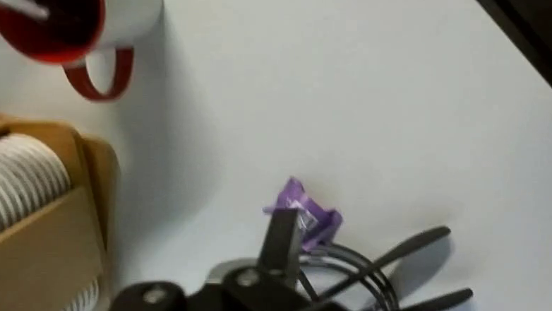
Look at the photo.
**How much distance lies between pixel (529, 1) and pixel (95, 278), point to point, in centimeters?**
113.1 cm

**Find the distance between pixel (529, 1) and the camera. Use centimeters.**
119.4 cm

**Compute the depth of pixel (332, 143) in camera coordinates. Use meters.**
0.491 m

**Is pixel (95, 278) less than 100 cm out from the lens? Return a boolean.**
true

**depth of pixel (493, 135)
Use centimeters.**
45.1 cm

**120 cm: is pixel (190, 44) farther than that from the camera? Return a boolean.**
false

